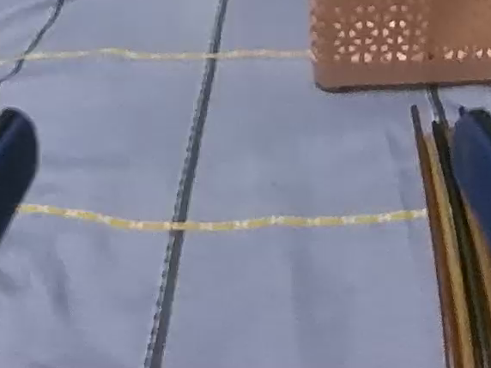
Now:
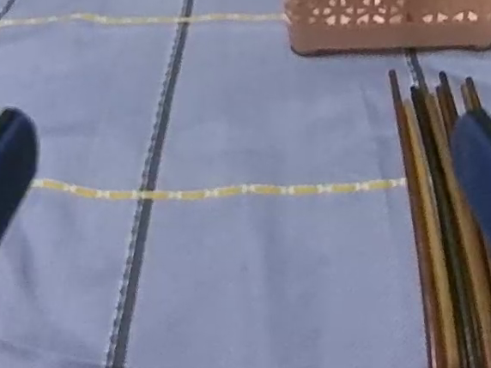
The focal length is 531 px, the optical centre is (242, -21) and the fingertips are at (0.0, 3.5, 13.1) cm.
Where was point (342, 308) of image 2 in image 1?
[367, 331]
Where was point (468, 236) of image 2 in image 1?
[485, 262]
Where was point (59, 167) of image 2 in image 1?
[93, 198]
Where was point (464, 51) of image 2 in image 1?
[483, 87]
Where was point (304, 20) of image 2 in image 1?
[329, 57]
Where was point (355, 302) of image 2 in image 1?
[379, 326]
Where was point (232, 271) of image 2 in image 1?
[261, 297]
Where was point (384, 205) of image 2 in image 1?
[405, 235]
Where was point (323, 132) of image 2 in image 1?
[347, 165]
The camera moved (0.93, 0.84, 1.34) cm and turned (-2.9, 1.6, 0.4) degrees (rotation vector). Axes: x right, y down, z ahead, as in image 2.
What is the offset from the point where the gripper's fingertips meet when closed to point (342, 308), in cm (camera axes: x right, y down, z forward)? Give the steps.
Match in image 1: (367, 331)
Lens distortion: too large to triangulate
Depth ≈ 21.1 cm
Right of the camera ≈ 4.7 cm
Down from the camera ≈ 15.5 cm
Offset = (right, down, depth) − fingertips = (4.7, 15.5, 21.1) − (0.0, 3.5, 13.1) = (4.7, 12.0, 8.0) cm
Between the fingers? no
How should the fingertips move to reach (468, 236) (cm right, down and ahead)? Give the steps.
Match in image 1: (485, 262)
Lens distortion: too large to triangulate
Depth ≈ 23.2 cm
Right of the camera ≈ 11.6 cm
Down from the camera ≈ 13.2 cm
Offset = (right, down, depth) − fingertips = (11.6, 13.2, 23.2) − (0.0, 3.5, 13.1) = (11.6, 9.7, 10.1) cm
Between the fingers? no
